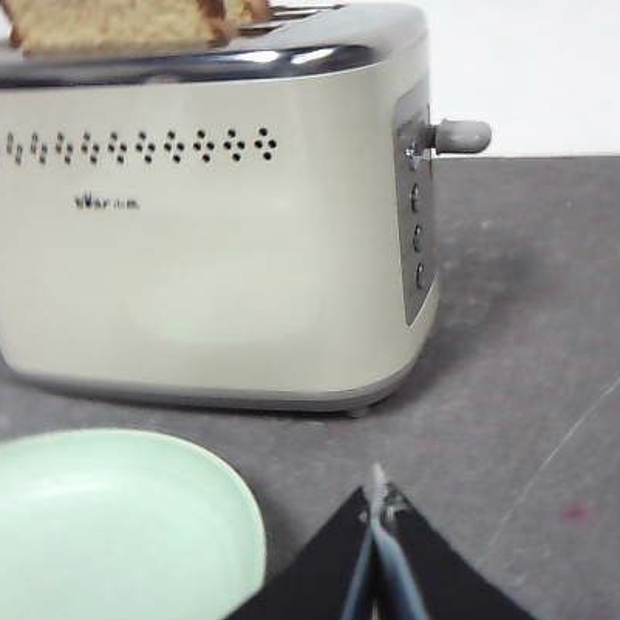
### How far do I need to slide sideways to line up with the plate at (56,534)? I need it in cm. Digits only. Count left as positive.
+14.0

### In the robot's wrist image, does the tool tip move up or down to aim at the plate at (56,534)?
down

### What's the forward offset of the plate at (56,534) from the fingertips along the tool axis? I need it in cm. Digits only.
14.5

